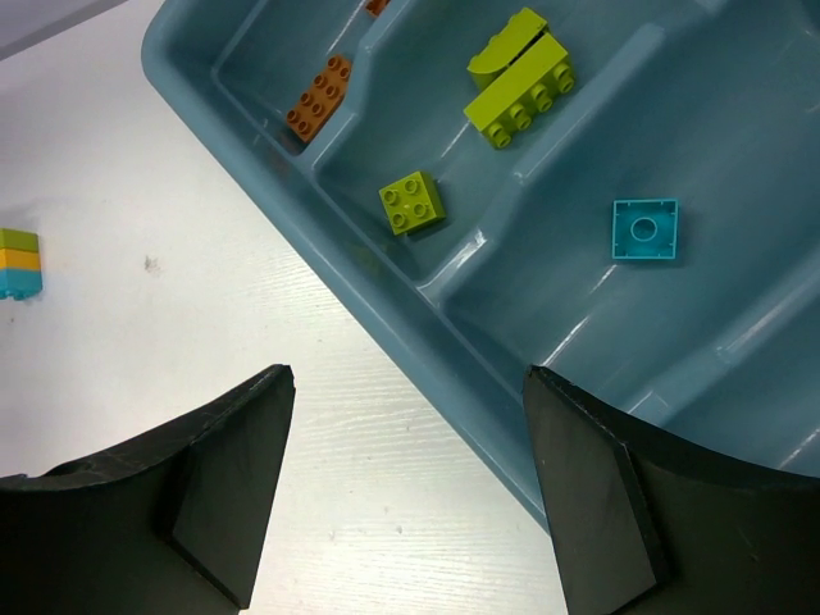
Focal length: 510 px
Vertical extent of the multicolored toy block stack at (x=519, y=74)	0.040 meters
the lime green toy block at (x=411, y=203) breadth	0.033 meters
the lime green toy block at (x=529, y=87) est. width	0.033 meters
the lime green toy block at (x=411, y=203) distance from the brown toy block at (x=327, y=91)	0.114 meters
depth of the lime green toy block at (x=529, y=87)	0.286 meters
